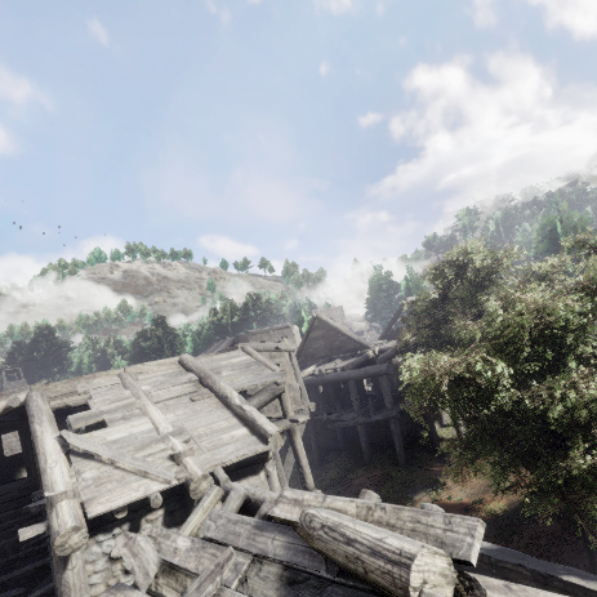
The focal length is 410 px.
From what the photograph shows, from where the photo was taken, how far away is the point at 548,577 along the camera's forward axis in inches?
262

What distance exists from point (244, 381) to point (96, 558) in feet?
21.3

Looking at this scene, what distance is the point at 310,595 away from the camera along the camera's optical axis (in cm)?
360

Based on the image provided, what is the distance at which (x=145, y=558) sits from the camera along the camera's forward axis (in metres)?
5.44

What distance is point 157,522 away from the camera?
353 inches

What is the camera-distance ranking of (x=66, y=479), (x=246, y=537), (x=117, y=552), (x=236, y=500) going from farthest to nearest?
(x=66, y=479) > (x=117, y=552) > (x=236, y=500) > (x=246, y=537)

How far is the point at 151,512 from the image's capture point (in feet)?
29.4

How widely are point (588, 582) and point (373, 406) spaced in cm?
1449

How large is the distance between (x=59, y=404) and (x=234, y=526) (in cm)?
1456

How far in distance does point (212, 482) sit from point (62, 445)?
4.00 m

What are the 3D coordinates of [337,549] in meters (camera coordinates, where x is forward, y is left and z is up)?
(3.55, -0.35, -2.29)

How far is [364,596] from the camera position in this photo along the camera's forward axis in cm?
328

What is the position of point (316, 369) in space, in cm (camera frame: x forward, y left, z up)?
(2547, -117, -459)

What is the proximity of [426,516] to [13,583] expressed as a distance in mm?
22950

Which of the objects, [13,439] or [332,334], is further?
[13,439]

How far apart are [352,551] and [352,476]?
1823 cm

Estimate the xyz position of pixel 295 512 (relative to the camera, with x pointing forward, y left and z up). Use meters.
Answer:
(4.45, 0.02, -2.43)

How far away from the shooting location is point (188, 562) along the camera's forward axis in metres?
4.95

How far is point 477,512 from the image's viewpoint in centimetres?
1494

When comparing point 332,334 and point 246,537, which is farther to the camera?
point 332,334

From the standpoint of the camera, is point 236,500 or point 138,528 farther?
point 138,528

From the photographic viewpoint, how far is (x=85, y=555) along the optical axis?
812cm

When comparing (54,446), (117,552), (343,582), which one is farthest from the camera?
(54,446)
